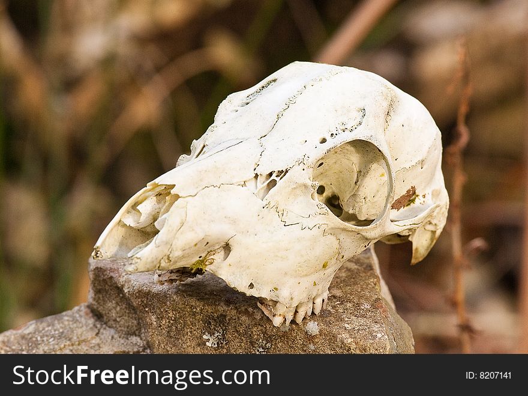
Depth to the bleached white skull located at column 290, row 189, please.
approximately 394 mm
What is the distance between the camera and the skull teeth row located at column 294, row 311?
approximately 420 mm
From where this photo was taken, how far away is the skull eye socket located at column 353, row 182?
approximately 424 mm
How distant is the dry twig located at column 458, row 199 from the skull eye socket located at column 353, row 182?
approximately 136 mm
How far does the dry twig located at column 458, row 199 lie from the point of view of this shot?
approximately 539 mm
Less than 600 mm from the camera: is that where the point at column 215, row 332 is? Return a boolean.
true
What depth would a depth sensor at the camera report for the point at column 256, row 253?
approximately 392 mm
